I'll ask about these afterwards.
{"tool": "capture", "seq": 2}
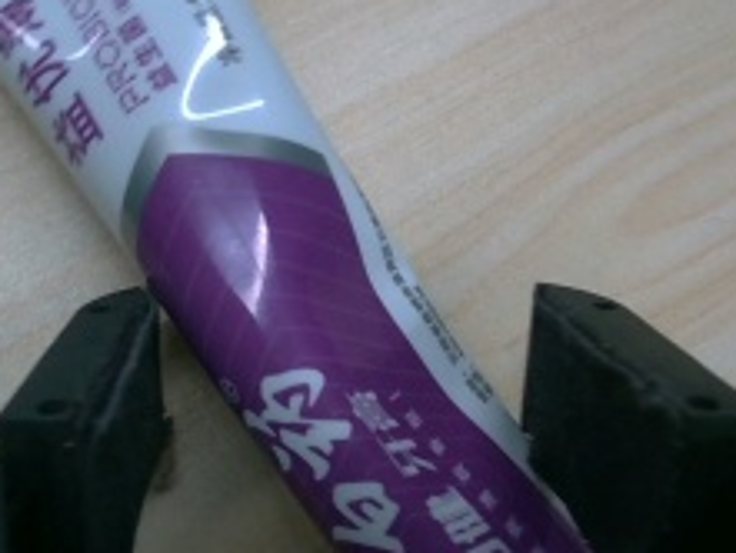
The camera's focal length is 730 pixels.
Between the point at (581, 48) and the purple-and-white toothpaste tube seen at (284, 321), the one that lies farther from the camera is the point at (581, 48).
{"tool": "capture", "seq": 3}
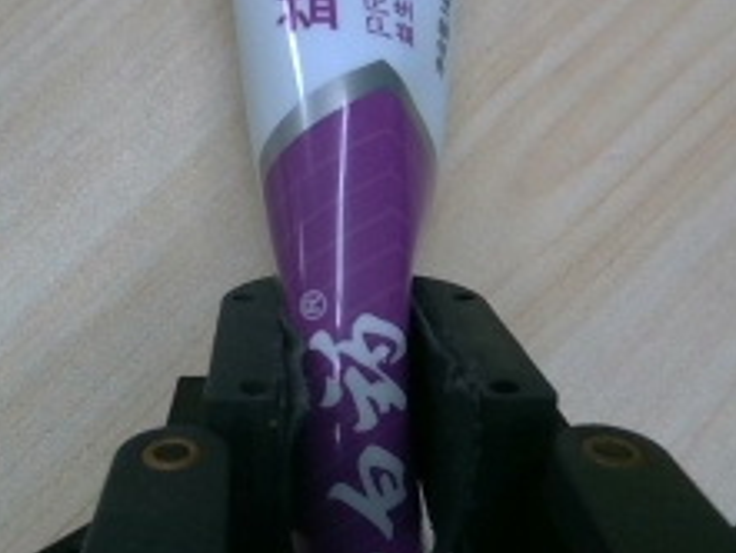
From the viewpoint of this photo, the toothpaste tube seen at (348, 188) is 8.8 centimeters away.
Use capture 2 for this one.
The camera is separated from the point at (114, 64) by 9.5 centimeters.
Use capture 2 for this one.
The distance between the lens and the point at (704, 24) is 14.8 centimeters.
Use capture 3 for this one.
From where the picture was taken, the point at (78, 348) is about 11.0 centimeters away.
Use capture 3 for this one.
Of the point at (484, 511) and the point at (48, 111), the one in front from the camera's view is the point at (484, 511).
